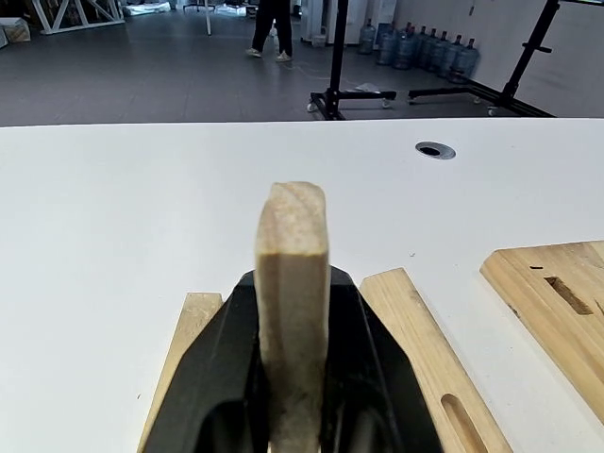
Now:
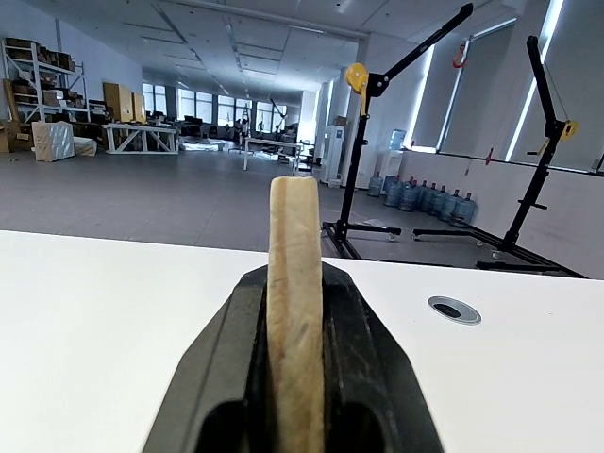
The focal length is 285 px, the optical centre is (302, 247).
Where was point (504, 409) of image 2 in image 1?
[461, 204]
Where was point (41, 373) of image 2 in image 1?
[158, 211]
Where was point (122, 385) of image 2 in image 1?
[215, 212]
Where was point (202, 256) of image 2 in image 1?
[223, 129]
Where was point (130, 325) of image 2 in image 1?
[198, 180]
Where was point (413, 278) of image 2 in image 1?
[405, 130]
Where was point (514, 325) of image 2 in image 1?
[482, 156]
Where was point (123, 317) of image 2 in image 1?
[189, 177]
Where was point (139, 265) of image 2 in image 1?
[177, 141]
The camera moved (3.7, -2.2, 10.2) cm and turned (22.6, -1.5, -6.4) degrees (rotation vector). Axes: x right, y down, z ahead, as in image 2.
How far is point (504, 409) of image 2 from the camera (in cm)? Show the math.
Match in image 1: (461, 204)
Lens distortion: small
Without the rotation = (461, 204) rotated by (-22.6, 1.5, 6.4) degrees = (474, 338)
Parallax in y = 338 − 409 = -71 px
Pixels from centre = 338 − 247 = 91 px
Depth = (focal length × move down − pixels from centre × move ahead) / parallax = (285 × (-2.2) − 91 × 10.2) / (-71) = (-627 − 928.2) / (-71) = -1555.2 / (-71) = 21.9 cm
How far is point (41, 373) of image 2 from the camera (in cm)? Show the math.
Match in image 1: (158, 211)
Lens distortion: small
Without the rotation = (158, 211) rotated by (-22.6, 1.5, 6.4) degrees = (163, 309)
Parallax in x = 163 − 41 = 122 px
Pixels from centre = 163 − 302 = -139 px
Depth = (focal length × move right − pixels from centre × move ahead) / parallax = (285 × 3.7 − (-139) × 10.2) / 122 = (1054.5 − (-1417.8)) / 122 = 2472.3 / 122 = 20.3 cm
